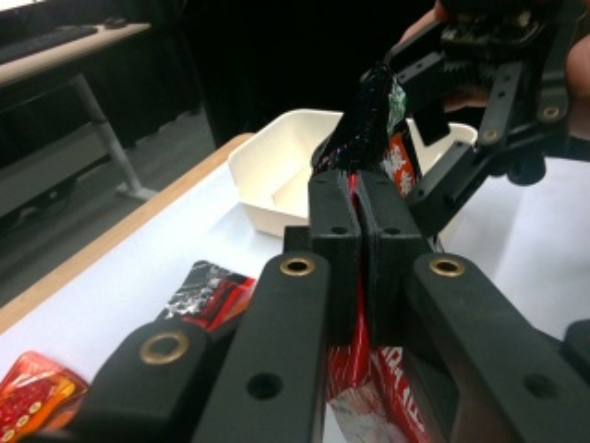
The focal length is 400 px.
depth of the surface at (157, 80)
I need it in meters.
Roughly 2.462 meters.
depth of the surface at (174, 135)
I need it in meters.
Roughly 2.529 meters.
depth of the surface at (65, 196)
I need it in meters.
Roughly 2.139 meters.
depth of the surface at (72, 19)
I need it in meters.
Roughly 1.796 meters.
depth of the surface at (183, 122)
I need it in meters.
Roughly 2.683 meters.
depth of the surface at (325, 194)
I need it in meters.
Roughly 0.100 meters.
